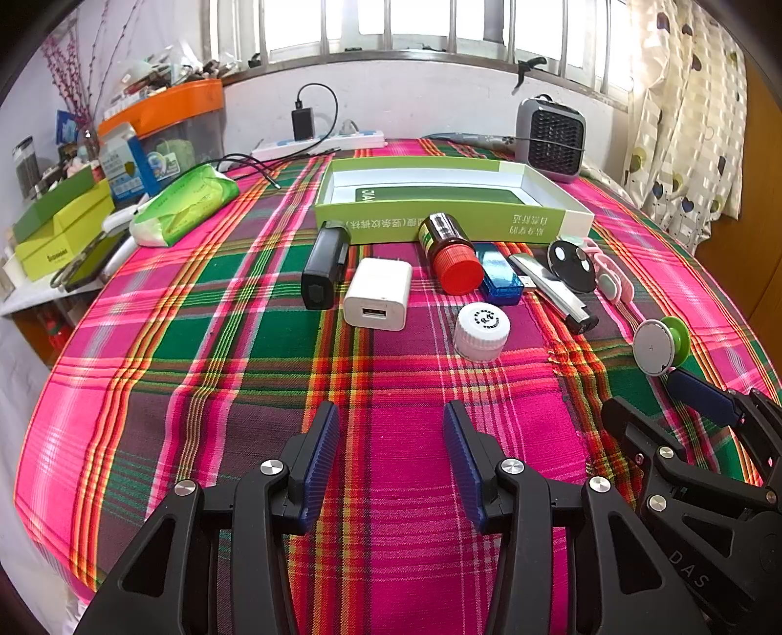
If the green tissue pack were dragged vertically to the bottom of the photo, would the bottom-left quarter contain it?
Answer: Yes.
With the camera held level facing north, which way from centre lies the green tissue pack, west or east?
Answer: West.
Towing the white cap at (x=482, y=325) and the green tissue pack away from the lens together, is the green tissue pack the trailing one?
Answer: No.
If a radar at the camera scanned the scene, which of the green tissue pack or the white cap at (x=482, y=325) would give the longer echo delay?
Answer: The green tissue pack.
